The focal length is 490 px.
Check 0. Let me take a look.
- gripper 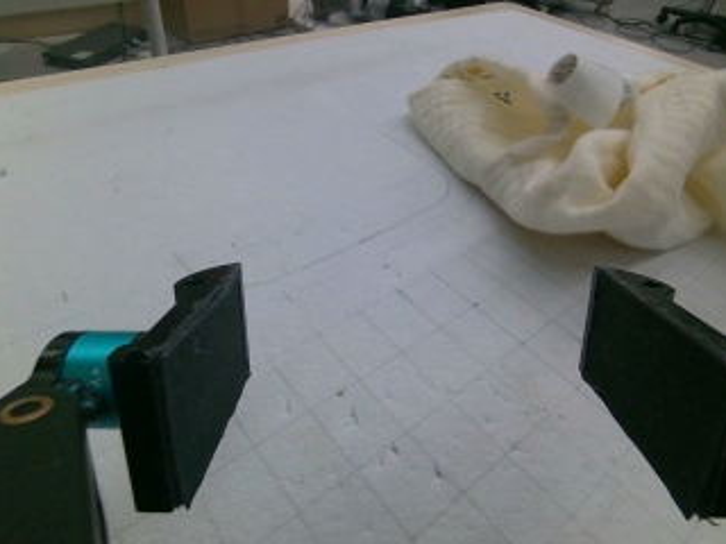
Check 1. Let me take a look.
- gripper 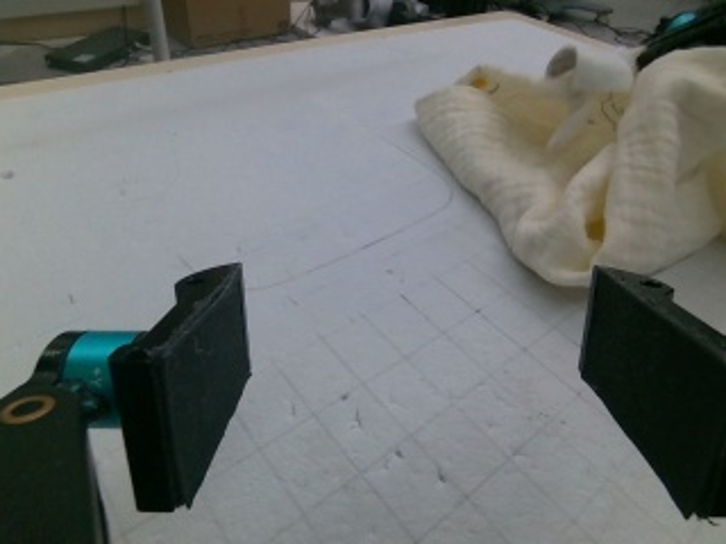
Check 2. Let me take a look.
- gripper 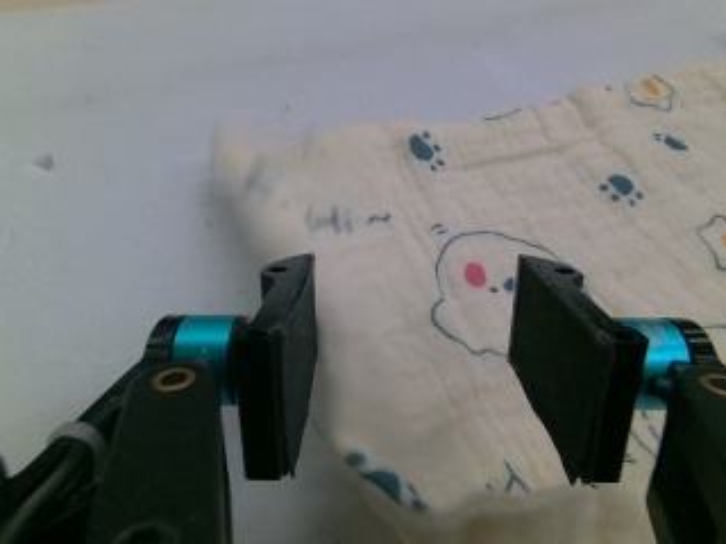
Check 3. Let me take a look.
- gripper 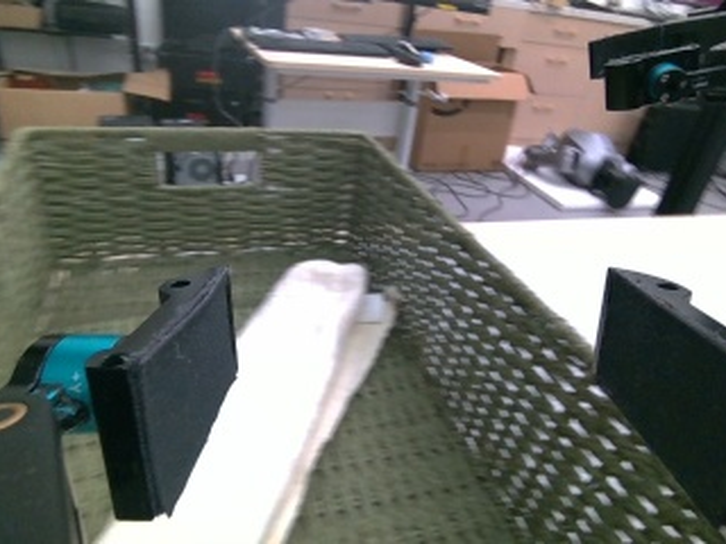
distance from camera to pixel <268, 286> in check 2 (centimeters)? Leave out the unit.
9.5
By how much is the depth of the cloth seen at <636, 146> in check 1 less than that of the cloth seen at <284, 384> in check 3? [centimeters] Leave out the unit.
10.4
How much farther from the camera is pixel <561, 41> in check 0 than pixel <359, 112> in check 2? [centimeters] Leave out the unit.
26.8
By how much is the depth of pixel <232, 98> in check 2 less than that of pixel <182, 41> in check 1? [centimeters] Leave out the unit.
196.4
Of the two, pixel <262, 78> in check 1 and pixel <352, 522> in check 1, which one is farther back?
pixel <262, 78> in check 1
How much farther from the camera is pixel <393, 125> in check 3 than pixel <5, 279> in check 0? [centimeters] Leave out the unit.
187.8
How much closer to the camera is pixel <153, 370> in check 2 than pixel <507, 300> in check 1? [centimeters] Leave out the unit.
13.5
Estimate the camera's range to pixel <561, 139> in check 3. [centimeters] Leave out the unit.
265.0
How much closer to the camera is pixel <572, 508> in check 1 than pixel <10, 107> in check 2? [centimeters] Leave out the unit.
3.4
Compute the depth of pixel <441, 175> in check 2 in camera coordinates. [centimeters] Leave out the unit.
18.4
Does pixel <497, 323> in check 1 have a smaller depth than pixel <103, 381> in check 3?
no
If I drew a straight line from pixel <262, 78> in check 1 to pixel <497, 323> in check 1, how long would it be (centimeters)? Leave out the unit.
26.0
